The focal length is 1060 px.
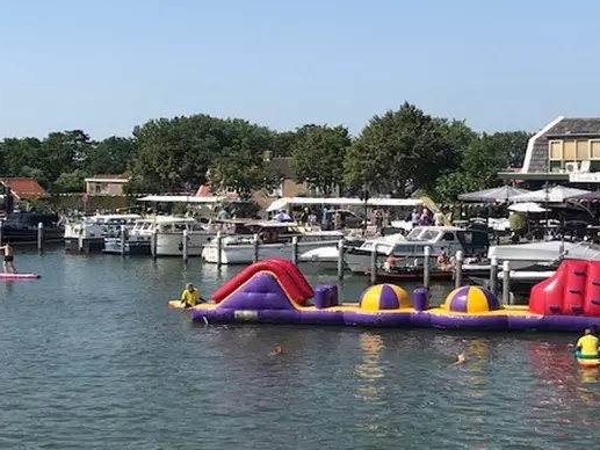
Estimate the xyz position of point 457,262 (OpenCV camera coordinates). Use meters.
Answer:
(5.89, 1.41, 39.30)

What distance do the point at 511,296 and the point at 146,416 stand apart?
18439mm

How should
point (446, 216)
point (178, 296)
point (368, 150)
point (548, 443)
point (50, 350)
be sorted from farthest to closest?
point (368, 150)
point (446, 216)
point (178, 296)
point (50, 350)
point (548, 443)

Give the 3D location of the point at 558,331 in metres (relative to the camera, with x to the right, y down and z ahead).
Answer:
(7.38, 3.03, 29.97)

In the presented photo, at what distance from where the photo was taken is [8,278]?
47502mm

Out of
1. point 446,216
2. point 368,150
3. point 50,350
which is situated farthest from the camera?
point 368,150

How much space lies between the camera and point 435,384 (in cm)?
2425

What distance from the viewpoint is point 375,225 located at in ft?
229

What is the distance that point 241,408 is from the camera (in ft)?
72.3

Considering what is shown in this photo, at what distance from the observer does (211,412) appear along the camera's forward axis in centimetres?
2178

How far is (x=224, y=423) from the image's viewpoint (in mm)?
20878

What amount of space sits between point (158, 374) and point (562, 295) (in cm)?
1192

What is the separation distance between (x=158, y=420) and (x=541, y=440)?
24.5 ft

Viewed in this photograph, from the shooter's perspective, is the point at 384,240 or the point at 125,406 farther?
the point at 384,240

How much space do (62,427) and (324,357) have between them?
8471mm

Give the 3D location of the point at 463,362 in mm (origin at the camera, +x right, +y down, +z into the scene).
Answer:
(4113, 3458, 26520)

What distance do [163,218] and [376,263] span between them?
835 inches

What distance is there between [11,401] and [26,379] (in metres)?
2.26

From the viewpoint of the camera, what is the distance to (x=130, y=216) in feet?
233

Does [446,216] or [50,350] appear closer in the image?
[50,350]

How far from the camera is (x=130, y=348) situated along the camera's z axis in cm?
2919

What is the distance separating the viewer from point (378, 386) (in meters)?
24.1

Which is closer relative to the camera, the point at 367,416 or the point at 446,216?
the point at 367,416
